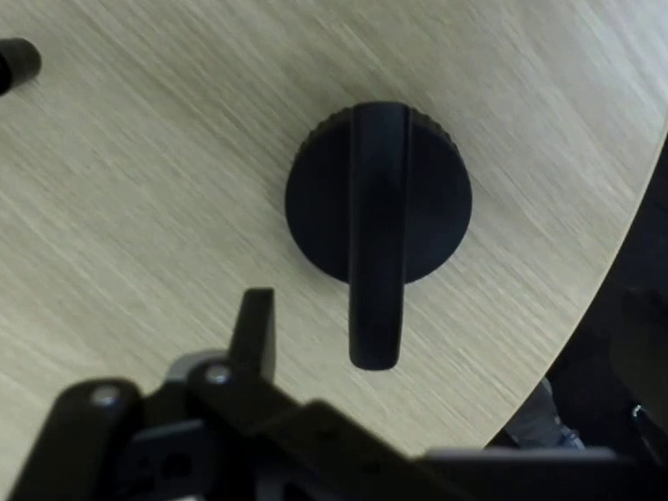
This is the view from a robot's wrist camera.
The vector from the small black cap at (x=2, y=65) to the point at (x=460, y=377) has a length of 22 centimetres.
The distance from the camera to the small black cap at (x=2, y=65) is 21 centimetres.
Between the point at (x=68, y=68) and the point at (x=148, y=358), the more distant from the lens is the point at (x=148, y=358).
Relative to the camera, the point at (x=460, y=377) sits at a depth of 28 centimetres.
